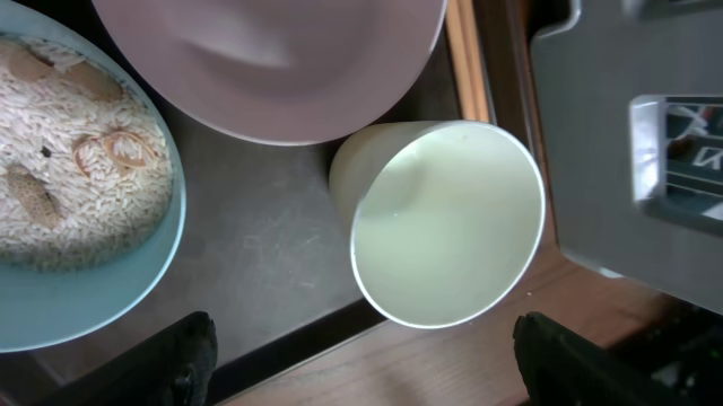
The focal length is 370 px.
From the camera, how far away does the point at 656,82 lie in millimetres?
153

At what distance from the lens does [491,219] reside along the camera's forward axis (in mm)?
150

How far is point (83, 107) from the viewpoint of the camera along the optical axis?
141mm

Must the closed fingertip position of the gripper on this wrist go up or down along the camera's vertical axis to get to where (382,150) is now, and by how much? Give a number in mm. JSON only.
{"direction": "up", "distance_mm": 52}

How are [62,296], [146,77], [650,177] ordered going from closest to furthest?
[146,77], [62,296], [650,177]

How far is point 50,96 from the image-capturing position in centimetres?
13.8

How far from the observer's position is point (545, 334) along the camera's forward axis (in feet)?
0.279

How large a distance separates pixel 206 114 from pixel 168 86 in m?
0.014

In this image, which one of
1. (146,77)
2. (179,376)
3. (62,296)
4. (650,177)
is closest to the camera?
(179,376)

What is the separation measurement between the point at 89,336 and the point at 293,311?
103 mm

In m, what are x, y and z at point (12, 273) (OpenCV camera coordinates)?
(-0.149, 0.030, 0.154)

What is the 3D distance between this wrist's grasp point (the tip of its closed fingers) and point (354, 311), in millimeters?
135

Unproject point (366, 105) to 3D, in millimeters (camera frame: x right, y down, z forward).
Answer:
(1, -40, 150)

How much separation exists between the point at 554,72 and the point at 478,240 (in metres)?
0.111

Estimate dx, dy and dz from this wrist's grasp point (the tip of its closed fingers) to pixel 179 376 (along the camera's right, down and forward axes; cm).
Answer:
(-4.0, 0.4, -1.6)

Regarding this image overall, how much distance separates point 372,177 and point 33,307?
5.78 inches

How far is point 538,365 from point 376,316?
0.149m

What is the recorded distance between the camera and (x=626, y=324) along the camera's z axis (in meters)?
0.311

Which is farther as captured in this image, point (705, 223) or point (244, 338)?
point (244, 338)

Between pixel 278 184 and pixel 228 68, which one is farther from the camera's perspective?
pixel 278 184

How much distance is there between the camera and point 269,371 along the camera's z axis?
217 mm

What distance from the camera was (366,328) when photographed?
0.227m

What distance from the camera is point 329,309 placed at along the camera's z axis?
8.72 inches

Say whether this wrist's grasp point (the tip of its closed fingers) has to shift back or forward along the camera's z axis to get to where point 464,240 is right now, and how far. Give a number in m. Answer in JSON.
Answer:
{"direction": "forward", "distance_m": 0.065}

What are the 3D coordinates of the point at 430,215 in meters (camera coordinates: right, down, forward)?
(0.034, 0.006, 0.185)

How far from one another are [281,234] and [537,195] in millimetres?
128

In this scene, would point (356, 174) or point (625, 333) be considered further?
point (625, 333)
